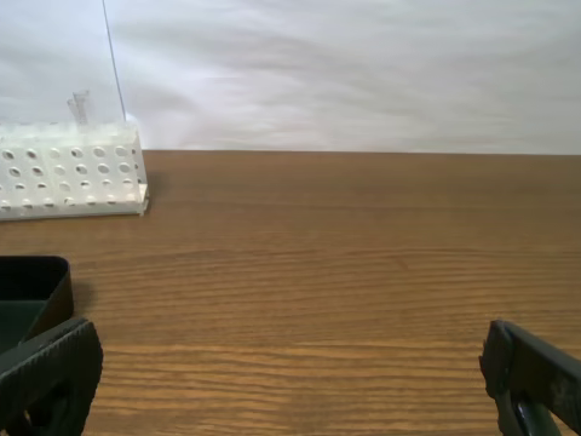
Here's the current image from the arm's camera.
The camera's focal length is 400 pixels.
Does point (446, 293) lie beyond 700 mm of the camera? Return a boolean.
false
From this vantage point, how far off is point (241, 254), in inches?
It's 15.8 in away.
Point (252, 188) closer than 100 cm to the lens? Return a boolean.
true
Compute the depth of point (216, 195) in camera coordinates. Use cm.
Approximately 50.2 cm.
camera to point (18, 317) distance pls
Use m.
Somewhere near 0.318 m.
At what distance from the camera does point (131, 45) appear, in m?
0.546 m.
